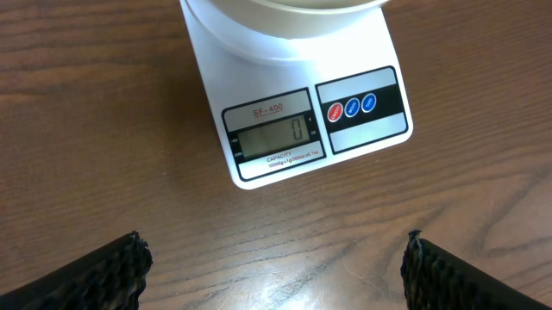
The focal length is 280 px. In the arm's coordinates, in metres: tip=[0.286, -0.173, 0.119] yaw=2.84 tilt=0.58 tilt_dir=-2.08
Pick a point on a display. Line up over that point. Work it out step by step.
Display: pixel (272, 137)
Spot straight below the gripper: (254, 216)
Error right in the image ≈ 0.012 m
Error up in the image ≈ 0.060 m
Image right, in the arm's axes = (cos(yaw), sin(yaw)) = (cos(2.84), sin(2.84)) = (-0.955, 0.297)
Image up, in the arm's axes = (-sin(yaw), cos(yaw)) = (-0.297, -0.955)
Move = error right × image right + error up × image up = 0.012 × (-0.955, 0.297) + 0.060 × (-0.297, -0.955) = (-0.029, -0.054) m
Goal = tip + move = (0.286, -0.173) + (-0.029, -0.054) = (0.257, -0.227) m
Length of the move = √((-0.029)² + (-0.054)²) = 0.061 m
Lined up before moving (within 0.02 m)? 0.061 ≥ 0.02, so no
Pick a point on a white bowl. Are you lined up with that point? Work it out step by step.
White bowl: pixel (282, 21)
Spot straight below the gripper: (254, 216)
Error right in the image ≈ 0.007 m
Error up in the image ≈ 0.106 m
Image right, in the arm's axes = (cos(yaw), sin(yaw)) = (cos(2.84), sin(2.84)) = (-0.955, 0.297)
Image up, in the arm's axes = (-sin(yaw), cos(yaw)) = (-0.297, -0.955)
Move = error right × image right + error up × image up = 0.007 × (-0.955, 0.297) + 0.106 × (-0.297, -0.955) = (-0.038, -0.099) m
Goal = tip + move = (0.286, -0.173) + (-0.038, -0.099) = (0.248, -0.272) m
Length of the move = √((-0.038)² + (-0.099)²) = 0.106 m
Lined up (within 0.02 m)? 0.106 ≥ 0.02, so no
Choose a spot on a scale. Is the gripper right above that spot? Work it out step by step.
Scale: pixel (307, 94)
Spot straight below the gripper: (254, 216)
Error right in the image ≈ 0.037 m
Error up in the image ≈ 0.093 m
Image right, in the arm's axes = (cos(yaw), sin(yaw)) = (cos(2.84), sin(2.84)) = (-0.955, 0.297)
Image up, in the arm's axes = (-sin(yaw), cos(yaw)) = (-0.297, -0.955)
Move = error right × image right + error up × image up = 0.037 × (-0.955, 0.297) + 0.093 × (-0.297, -0.955) = (-0.063, -0.078) m
Goal = tip + move = (0.286, -0.173) + (-0.063, -0.078) = (0.223, -0.251) m
Length of the move = √((-0.063)² + (-0.078)²) = 0.100 m
Lined up (within 0.02 m)? 0.100 ≥ 0.02, so no
